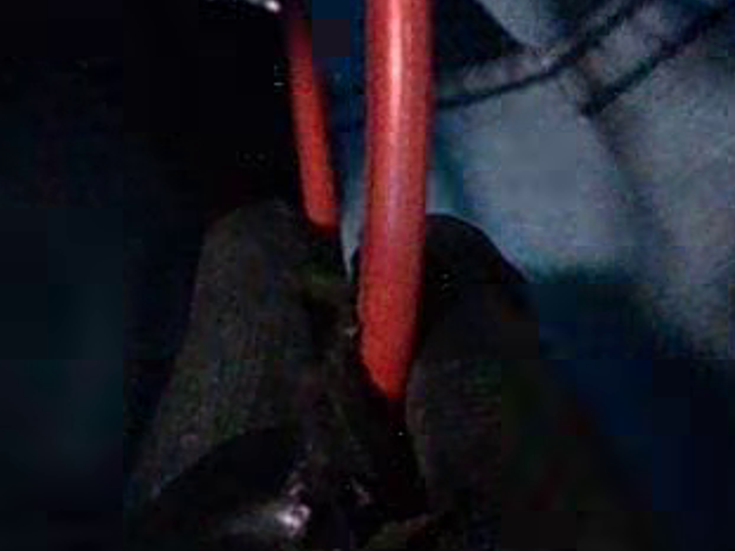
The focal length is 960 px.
the spot at pixel (275, 221) minus the spot at pixel (428, 542) depth (inches): 0.9
the spot at pixel (348, 412) depth (inches): 2.6
the spot at pixel (457, 320) z-depth (inches): 2.9
